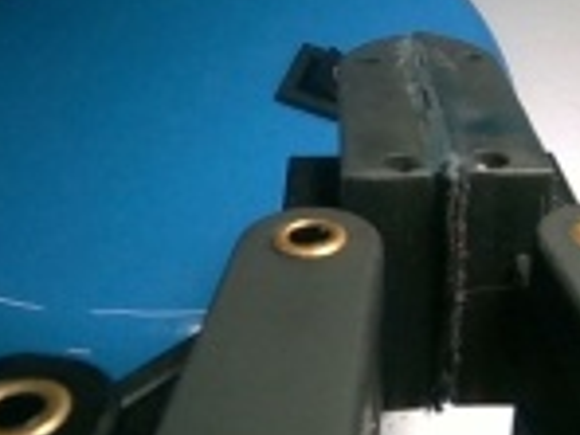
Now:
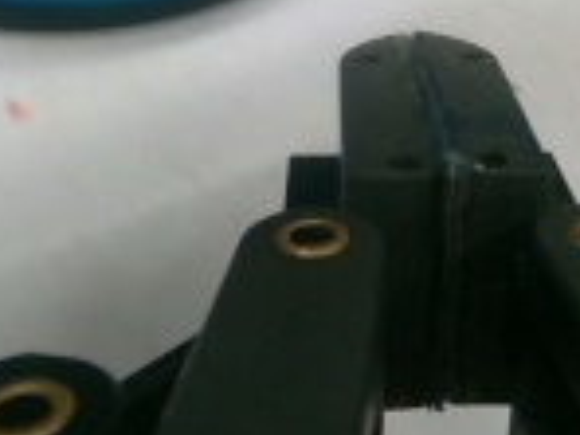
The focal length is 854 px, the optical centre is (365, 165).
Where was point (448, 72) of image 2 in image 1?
on the gripper
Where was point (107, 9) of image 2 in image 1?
out of view
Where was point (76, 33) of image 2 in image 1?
out of view
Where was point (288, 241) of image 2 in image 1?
on the gripper
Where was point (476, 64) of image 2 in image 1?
on the gripper
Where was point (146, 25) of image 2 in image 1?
out of view
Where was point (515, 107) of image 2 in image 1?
on the gripper
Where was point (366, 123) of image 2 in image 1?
on the gripper
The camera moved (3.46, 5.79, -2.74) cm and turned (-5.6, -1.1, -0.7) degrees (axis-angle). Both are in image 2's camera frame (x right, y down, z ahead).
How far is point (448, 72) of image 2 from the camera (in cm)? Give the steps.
Match in image 1: it moves with the camera, so can't triangulate
Depth by eye ≈ 10.5 cm
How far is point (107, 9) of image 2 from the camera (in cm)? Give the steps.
Match in image 1: out of view, so can't triangulate
Depth by eye ≈ 16.1 cm
